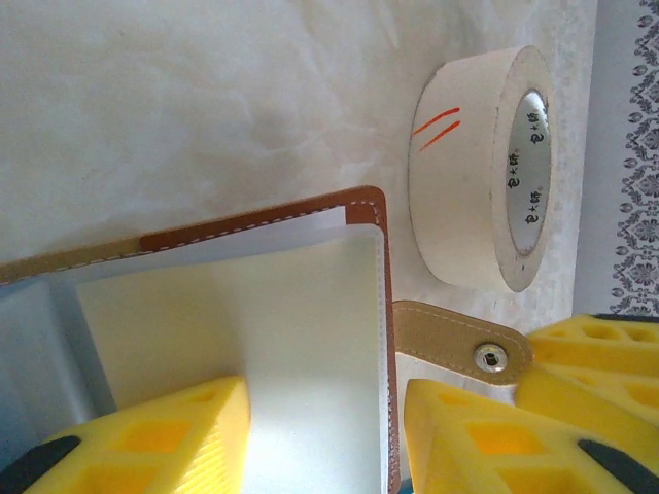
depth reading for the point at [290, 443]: 9.7 centimeters
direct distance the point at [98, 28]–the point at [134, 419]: 7.6 centimeters
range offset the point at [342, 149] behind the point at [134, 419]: 7.2 centimeters
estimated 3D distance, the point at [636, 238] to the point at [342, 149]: 56.9 centimeters
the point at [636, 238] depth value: 53.4 centimeters
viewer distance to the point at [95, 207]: 8.3 centimeters
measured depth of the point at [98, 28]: 8.0 centimeters
